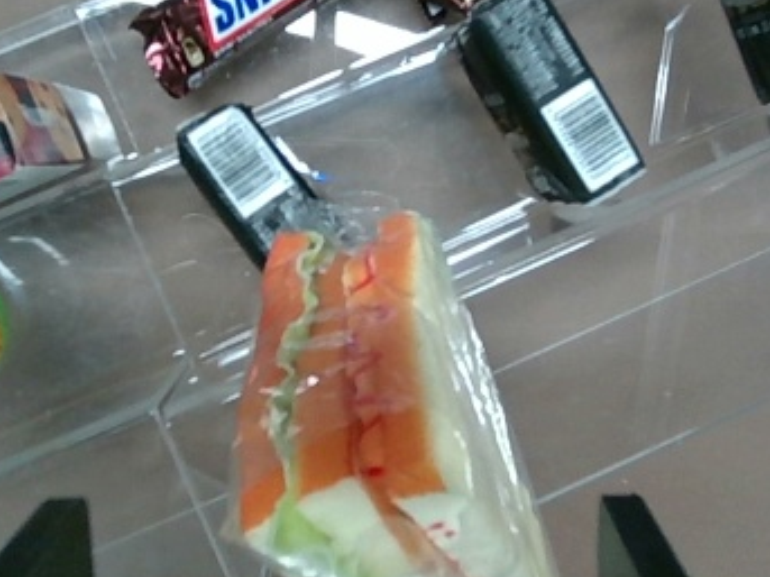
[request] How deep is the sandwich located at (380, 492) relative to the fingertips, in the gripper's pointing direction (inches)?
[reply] Approximately 0.4 in.
